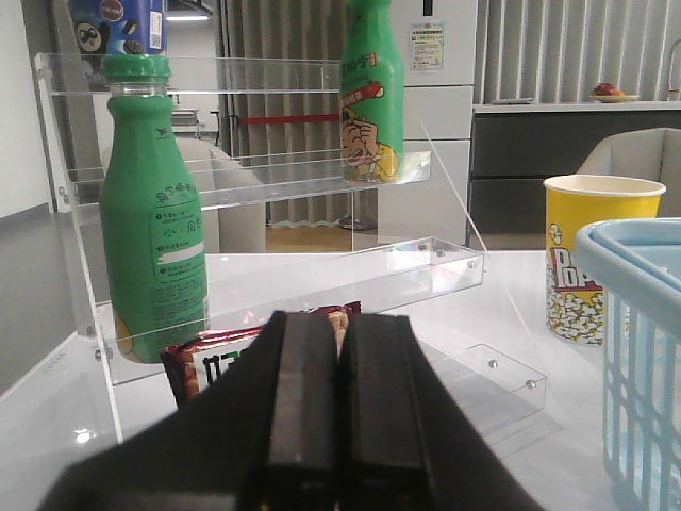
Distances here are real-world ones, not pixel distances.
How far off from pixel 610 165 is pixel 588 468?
1.506 meters

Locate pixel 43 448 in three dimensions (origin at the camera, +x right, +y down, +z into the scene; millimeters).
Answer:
(-247, 180, 436)

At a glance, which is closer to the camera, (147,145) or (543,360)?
(147,145)

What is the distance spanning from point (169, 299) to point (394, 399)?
11.81 inches

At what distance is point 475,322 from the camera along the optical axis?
0.661 metres

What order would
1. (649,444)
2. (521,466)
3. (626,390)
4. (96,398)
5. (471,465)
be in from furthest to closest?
(96,398) > (521,466) > (626,390) > (649,444) > (471,465)

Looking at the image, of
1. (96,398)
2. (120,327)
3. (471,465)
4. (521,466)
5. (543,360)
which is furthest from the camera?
(543,360)

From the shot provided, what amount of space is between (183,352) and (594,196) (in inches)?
17.00

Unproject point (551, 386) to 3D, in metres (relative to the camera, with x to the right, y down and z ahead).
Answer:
(0.206, 0.152, 0.514)

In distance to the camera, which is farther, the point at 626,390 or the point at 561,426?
the point at 561,426

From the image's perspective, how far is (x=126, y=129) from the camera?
1.104ft

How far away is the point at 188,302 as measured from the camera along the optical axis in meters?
0.365

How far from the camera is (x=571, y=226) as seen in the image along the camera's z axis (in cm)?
56.6

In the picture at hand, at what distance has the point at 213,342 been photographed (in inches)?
13.24

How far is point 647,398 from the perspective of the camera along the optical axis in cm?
30.7

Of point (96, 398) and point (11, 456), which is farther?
point (96, 398)

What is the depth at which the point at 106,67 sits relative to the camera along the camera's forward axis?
1.071 ft

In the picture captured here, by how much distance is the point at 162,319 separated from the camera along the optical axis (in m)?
0.355

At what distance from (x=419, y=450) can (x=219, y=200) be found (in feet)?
1.267

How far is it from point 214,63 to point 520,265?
0.598 meters

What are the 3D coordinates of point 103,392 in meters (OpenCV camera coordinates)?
(-0.233, 0.157, 0.516)

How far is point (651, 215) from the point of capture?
54.3 cm

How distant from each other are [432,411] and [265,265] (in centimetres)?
82.6
